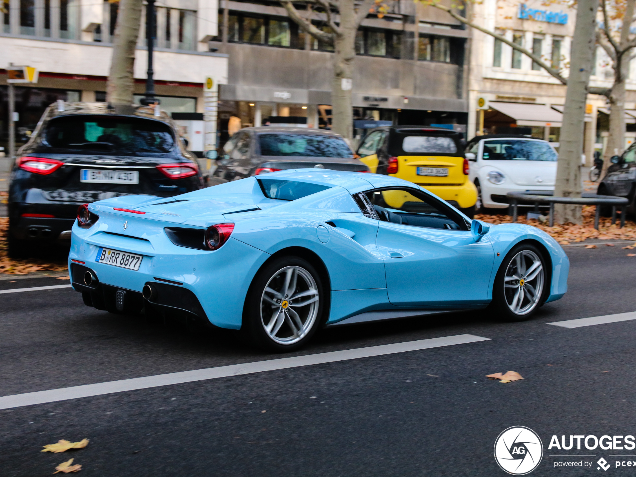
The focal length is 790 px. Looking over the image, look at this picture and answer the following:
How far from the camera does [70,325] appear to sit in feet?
19.0

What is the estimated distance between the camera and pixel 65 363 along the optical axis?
4755 millimetres

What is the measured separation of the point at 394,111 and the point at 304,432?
1568 inches

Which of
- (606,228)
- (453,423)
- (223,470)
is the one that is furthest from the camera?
(606,228)

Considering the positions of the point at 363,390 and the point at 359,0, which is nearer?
the point at 363,390

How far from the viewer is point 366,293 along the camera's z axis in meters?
5.41

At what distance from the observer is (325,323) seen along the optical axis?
5281mm

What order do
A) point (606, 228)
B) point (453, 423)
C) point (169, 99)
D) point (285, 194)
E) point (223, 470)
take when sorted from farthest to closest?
1. point (169, 99)
2. point (606, 228)
3. point (285, 194)
4. point (453, 423)
5. point (223, 470)

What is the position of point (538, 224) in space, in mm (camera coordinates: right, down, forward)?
(3977, -254, 14297)

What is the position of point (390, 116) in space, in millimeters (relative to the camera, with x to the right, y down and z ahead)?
(3905, -6570, 42539)

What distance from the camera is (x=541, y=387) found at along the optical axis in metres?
4.57

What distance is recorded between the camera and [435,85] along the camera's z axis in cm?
4398

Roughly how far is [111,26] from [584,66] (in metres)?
23.9

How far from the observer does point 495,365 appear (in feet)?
16.5

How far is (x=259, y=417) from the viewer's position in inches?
153

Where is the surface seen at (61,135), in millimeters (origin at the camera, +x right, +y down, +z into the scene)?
(-2535, -1020, 7804)

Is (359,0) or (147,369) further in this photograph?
(359,0)

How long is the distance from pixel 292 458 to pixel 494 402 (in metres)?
1.38

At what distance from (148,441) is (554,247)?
4.27m

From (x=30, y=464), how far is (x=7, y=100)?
3068 cm

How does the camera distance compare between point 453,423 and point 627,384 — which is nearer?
point 453,423

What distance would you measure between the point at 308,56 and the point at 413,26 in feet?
22.2

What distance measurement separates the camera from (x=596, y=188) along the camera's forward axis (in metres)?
29.3
